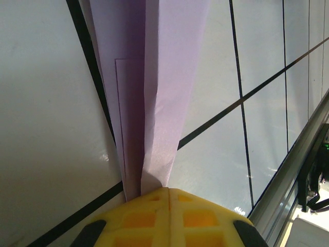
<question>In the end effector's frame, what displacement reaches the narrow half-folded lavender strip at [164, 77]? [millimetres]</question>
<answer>1 millimetre left, 52 millimetres up, 17 millimetres forward.</answer>
